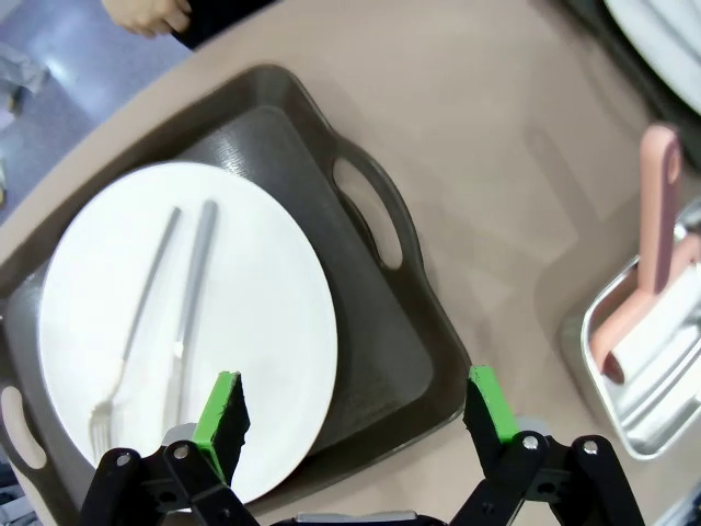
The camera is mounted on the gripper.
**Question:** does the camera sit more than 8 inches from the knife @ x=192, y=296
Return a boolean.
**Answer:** true

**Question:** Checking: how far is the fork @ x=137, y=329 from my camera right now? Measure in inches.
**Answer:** about 10.6 inches

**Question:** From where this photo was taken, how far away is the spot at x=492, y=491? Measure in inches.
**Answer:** about 2.9 inches

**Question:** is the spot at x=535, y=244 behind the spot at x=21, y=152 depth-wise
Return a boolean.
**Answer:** false

